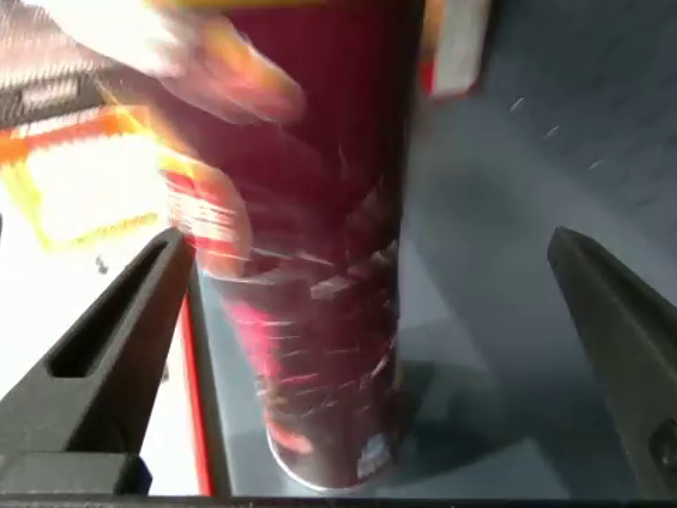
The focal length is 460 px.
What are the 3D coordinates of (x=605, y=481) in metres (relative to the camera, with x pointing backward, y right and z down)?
(-0.220, 0.130, 0.111)

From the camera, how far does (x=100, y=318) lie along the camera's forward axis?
88mm

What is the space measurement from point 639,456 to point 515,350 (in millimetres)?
191

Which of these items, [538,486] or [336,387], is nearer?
[336,387]

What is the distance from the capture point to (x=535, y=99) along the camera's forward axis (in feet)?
1.20

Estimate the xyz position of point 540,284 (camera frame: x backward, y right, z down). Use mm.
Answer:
(-304, 135, 20)

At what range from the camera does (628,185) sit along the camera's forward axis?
30.0 cm

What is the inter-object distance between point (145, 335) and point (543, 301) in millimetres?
264

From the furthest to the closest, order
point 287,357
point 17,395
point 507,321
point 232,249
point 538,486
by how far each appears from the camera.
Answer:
point 507,321, point 538,486, point 287,357, point 232,249, point 17,395

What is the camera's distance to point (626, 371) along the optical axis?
0.09m

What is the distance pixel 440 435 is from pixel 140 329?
0.625 ft

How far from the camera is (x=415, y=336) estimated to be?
277mm

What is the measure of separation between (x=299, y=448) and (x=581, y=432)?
0.15 metres

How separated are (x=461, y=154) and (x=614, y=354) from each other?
13.28 inches

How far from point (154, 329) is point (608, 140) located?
12.65 inches

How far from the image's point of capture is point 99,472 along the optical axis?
0.06m

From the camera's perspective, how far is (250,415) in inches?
9.61

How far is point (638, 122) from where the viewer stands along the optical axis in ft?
0.93

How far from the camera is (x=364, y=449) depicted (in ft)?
0.61

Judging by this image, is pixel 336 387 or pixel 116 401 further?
pixel 336 387

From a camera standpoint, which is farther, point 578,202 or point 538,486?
point 578,202

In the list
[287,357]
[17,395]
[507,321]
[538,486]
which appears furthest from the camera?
[507,321]

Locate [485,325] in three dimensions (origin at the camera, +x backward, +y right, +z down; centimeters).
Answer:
(-28.2, 9.1, 4.4)
